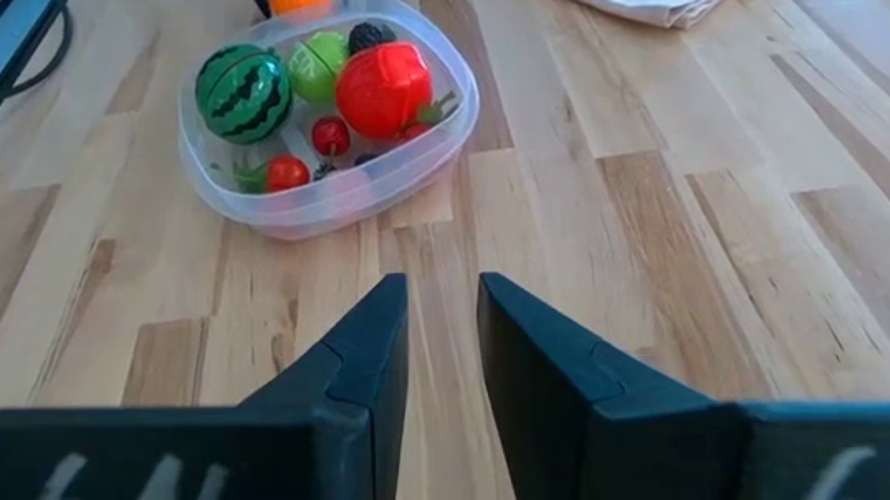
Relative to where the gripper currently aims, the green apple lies 0.060 metres to the left and 0.028 metres up.
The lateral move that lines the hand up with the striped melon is 0.099 metres to the left.
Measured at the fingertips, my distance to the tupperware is 0.166 metres.
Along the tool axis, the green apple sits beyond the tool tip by 0.245 metres.
